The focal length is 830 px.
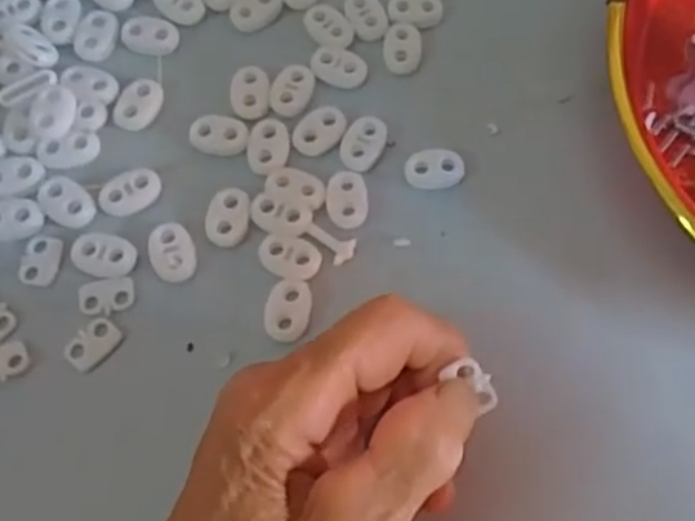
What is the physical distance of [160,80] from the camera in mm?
329

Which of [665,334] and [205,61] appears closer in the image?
[665,334]

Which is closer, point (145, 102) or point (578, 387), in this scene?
point (578, 387)

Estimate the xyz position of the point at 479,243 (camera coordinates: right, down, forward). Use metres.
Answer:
(0.048, -0.006, 0.297)

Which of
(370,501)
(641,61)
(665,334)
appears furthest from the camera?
(641,61)

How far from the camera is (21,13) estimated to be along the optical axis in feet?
1.104

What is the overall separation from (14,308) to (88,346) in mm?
30

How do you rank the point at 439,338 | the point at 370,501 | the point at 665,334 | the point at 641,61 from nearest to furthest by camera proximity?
the point at 370,501
the point at 439,338
the point at 665,334
the point at 641,61

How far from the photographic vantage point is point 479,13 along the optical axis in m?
0.333

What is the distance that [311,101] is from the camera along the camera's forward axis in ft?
1.049

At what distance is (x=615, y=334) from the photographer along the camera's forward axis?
0.280m

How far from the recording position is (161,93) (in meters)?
0.326

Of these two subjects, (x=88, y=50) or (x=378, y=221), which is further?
(x=88, y=50)

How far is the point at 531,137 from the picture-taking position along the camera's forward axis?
0.310 meters

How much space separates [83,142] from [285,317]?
102 millimetres

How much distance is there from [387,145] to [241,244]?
65mm

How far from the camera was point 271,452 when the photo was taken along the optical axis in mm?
211

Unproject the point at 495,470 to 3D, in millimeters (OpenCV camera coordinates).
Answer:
(50, 70, 275)

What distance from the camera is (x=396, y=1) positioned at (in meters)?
0.330

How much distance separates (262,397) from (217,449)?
0.68 inches

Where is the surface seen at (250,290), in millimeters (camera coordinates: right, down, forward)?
(-34, 11, 298)

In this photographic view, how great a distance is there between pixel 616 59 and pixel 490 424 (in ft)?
0.452

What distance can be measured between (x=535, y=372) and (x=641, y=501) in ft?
0.181
